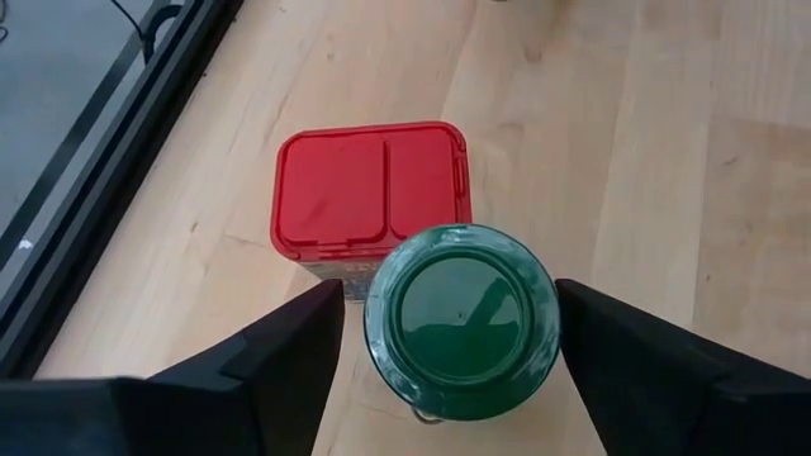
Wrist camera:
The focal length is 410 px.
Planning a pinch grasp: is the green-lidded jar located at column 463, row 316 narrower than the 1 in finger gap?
No.

